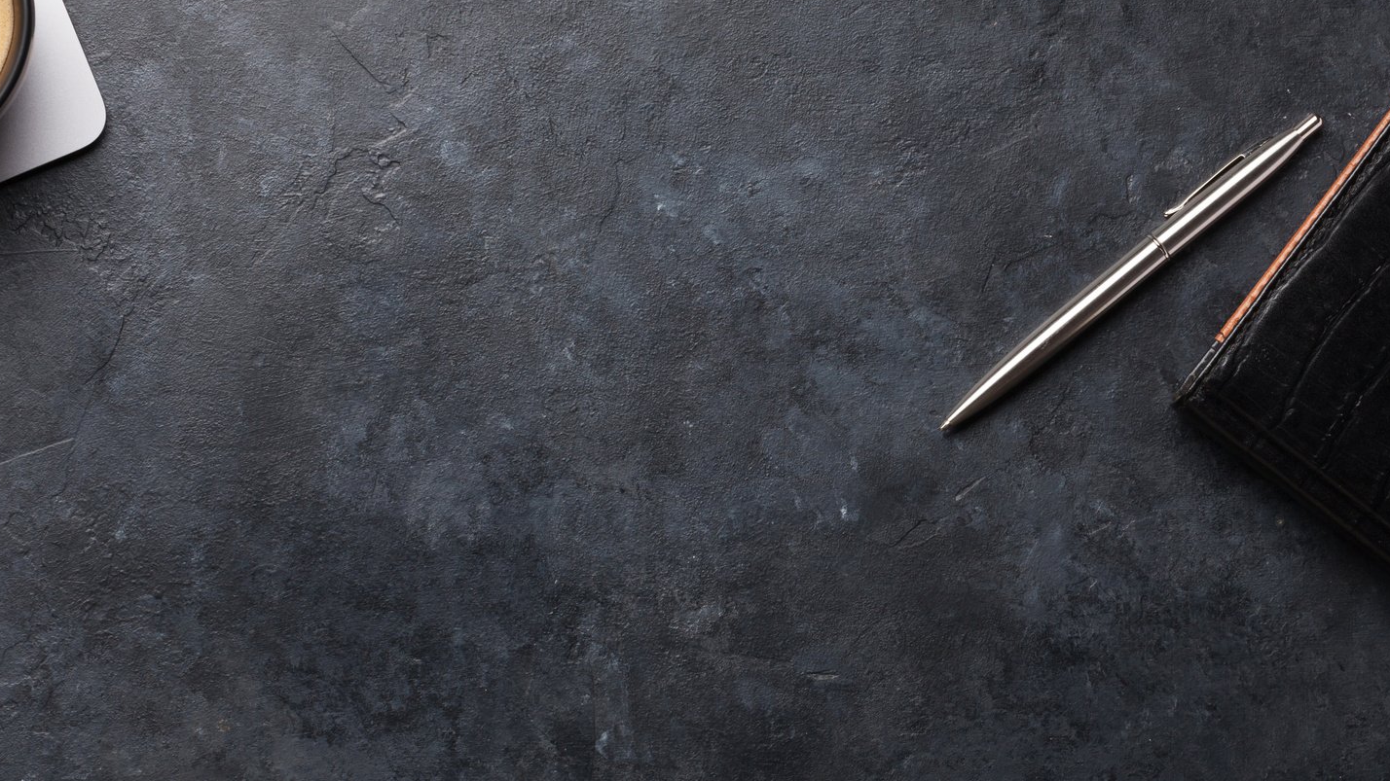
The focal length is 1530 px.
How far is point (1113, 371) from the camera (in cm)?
46.8
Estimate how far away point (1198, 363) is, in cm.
46.1
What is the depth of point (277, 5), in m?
0.46
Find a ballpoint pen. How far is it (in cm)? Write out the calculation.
Position in the image: (1139, 264)
Endpoints: (941, 426), (1318, 120)
Size in pixels = √((1318 - 941)² + (426 - 120)²) = 486 px
Real size ≈ 14.8 cm
Distance from the camera = focal length · real size / size in pixels = 1530 · 14.8 / 486 = 46.6 cm
